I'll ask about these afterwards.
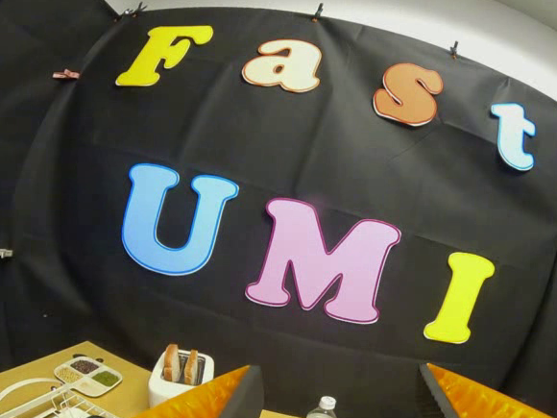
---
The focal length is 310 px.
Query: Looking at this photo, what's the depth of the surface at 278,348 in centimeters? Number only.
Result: 70.6
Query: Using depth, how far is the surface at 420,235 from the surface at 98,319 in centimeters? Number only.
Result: 95.0
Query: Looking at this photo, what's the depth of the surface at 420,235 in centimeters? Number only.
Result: 72.2
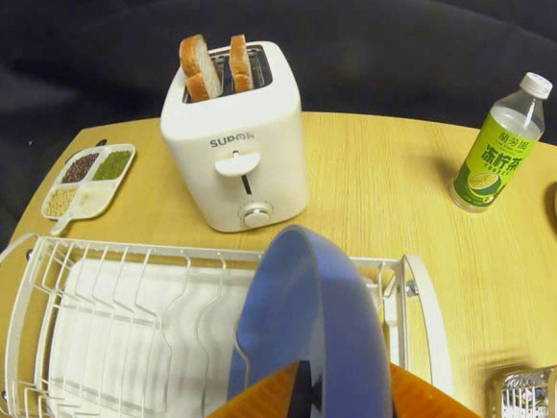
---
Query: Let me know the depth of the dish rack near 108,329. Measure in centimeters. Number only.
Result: 27.3
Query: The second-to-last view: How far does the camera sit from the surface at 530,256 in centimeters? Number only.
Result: 69.0
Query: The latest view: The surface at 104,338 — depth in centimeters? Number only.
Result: 26.7
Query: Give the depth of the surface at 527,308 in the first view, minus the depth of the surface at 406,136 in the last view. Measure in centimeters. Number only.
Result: 25.1
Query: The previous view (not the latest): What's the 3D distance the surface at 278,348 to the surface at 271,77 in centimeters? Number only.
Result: 81.4
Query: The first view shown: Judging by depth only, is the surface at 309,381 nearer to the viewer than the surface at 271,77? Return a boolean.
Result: true
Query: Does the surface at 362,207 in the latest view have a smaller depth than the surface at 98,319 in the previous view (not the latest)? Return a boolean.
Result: true
